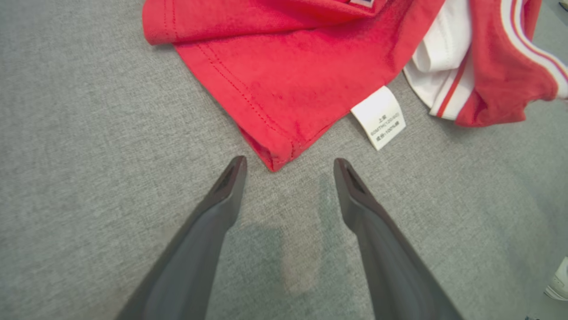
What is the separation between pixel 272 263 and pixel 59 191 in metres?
0.103

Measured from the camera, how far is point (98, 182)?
9.8 centimetres

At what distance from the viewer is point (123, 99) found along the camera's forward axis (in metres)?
0.113

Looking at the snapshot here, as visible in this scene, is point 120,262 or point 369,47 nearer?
point 120,262

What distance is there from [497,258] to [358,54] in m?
0.162

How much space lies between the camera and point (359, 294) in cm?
10.7

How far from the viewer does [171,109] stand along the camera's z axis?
0.379 feet

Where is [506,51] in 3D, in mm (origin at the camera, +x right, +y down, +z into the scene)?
(132, -60, 119)

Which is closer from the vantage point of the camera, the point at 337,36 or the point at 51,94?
the point at 51,94

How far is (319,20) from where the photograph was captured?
13.5 cm

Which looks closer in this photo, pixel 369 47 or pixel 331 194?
pixel 331 194

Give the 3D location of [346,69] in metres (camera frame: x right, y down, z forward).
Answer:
(0.039, -0.051, 0.131)

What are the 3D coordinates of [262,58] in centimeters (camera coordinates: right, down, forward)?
(-1.1, -5.7, 12.9)

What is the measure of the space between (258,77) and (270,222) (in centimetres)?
8.0

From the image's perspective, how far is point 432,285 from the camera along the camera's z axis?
2.02 inches

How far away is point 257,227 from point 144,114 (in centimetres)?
8.2

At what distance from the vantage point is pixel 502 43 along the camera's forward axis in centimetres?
12.0

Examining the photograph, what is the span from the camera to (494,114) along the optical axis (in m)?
0.120

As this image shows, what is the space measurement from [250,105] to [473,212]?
156 mm

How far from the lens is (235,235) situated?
102 millimetres

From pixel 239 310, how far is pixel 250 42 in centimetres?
14.1
